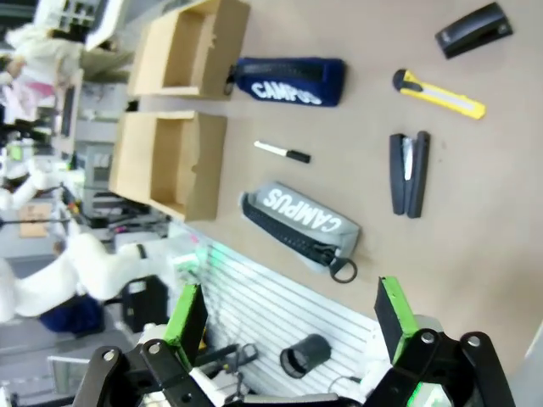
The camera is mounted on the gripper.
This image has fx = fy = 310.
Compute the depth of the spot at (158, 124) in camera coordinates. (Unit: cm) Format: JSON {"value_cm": 73.9}
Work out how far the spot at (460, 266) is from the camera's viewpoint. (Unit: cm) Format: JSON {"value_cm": 37.2}
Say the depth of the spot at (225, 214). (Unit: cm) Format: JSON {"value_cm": 69.8}
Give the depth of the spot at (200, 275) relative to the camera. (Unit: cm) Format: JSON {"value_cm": 100.5}
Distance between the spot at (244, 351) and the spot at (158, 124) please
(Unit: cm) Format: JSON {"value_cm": 68.1}
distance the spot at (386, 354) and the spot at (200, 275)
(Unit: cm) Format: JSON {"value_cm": 64.8}
